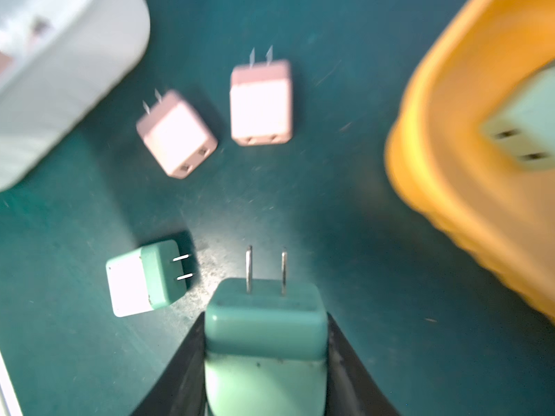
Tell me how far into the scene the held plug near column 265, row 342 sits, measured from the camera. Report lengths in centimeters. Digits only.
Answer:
7.5
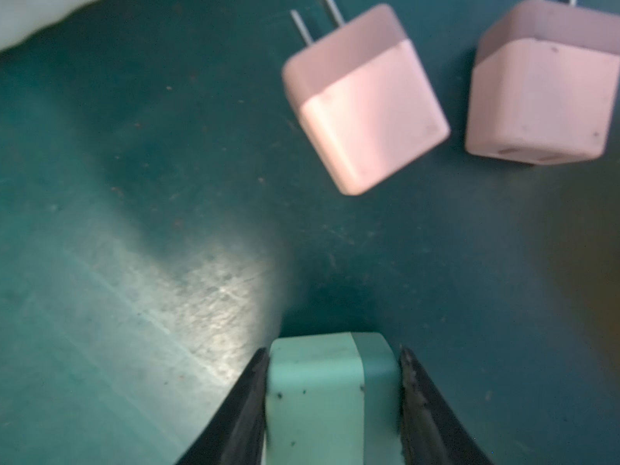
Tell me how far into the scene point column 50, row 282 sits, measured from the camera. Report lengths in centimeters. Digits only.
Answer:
10.6
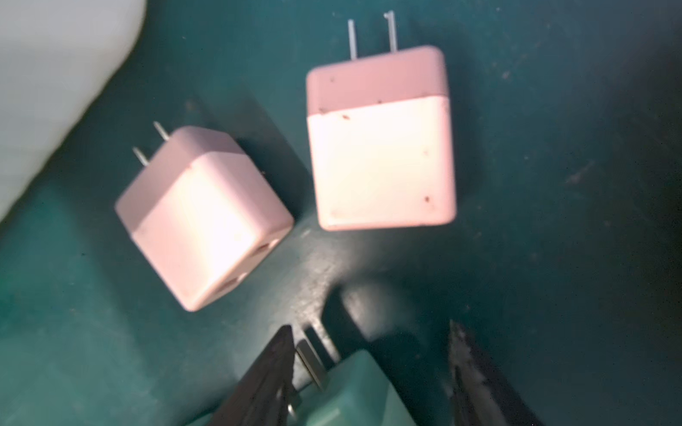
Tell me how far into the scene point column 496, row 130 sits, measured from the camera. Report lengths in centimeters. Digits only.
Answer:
9.1
